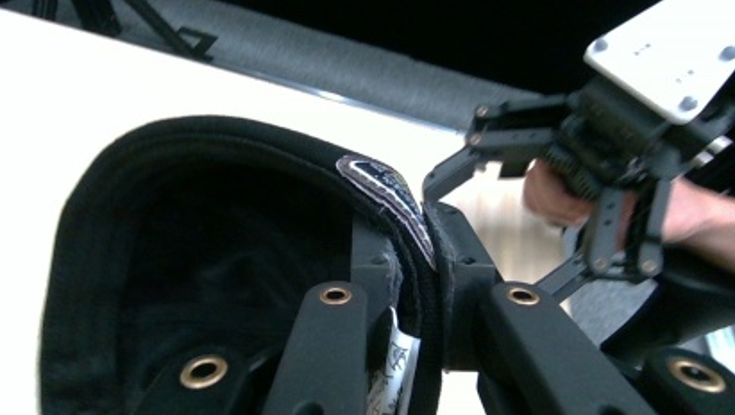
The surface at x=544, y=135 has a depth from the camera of 235 millimeters.
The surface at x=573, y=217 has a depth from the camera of 256 millimeters.
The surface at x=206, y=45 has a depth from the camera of 1319 millimeters.
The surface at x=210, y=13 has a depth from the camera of 1420 millimeters.
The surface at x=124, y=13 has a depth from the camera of 1378 millimeters.
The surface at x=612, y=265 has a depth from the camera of 198 millimeters.
